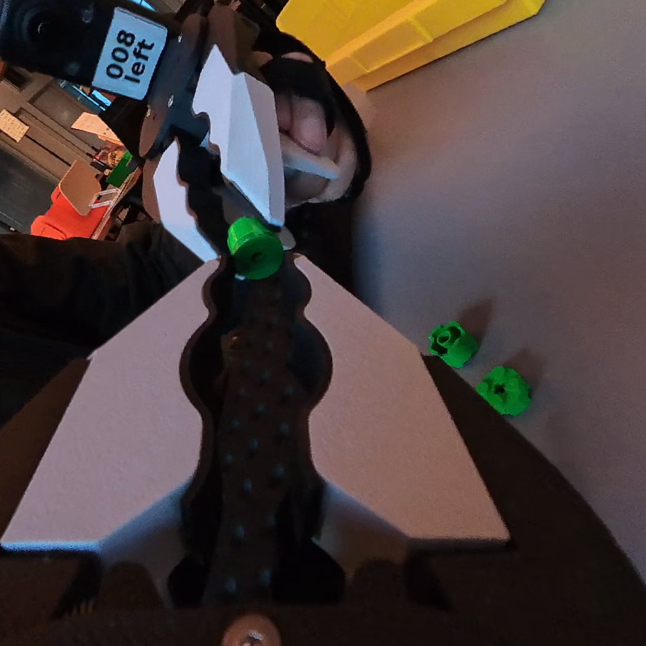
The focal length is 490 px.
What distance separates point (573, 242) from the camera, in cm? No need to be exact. Around 20 cm.
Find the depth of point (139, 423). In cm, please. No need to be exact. 8 cm from the camera.
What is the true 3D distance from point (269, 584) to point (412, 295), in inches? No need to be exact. ~6 in
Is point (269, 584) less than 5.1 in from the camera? nope
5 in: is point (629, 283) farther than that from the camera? yep
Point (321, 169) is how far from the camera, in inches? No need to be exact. Its depth is about 8 in.
